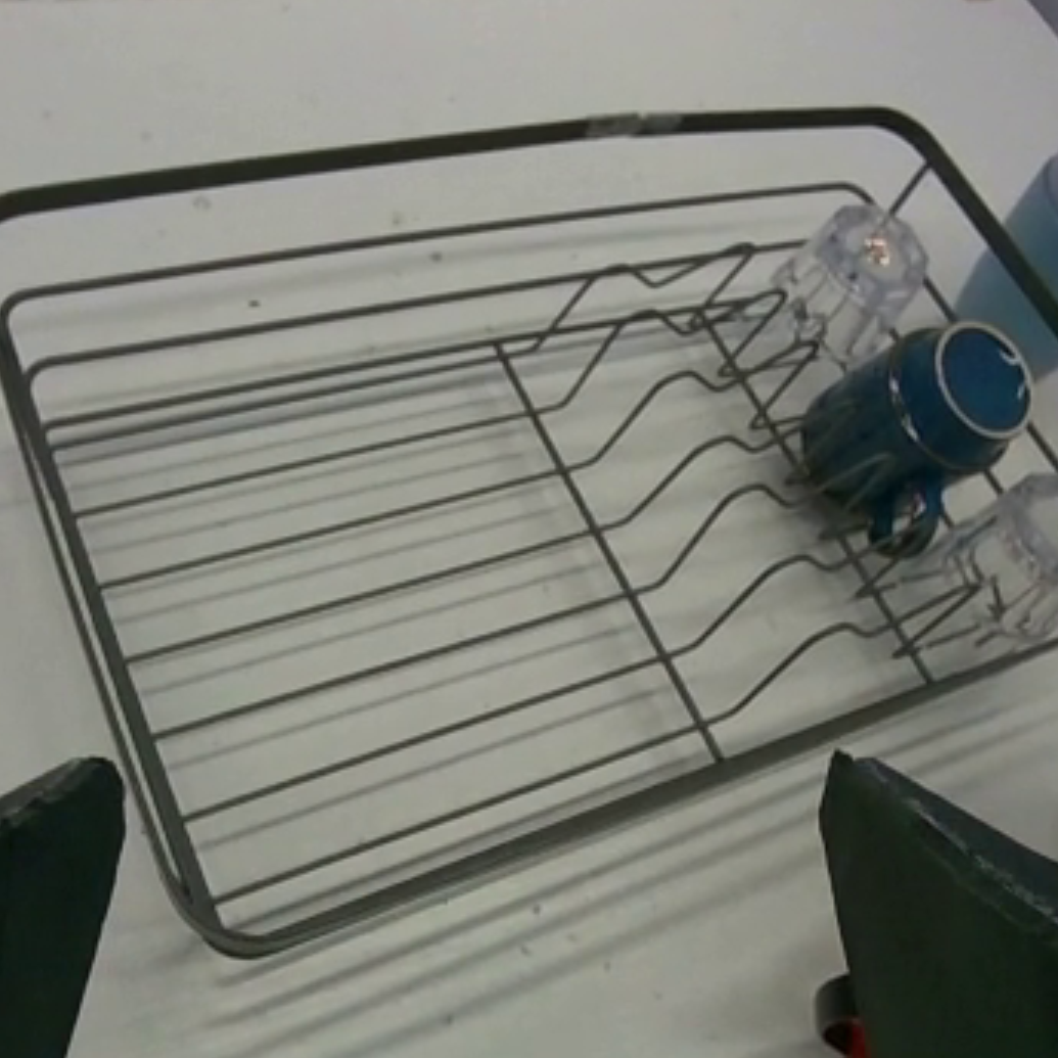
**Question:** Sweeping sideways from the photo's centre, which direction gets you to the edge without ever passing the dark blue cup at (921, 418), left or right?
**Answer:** left

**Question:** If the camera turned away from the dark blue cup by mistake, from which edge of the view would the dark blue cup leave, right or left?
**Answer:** right

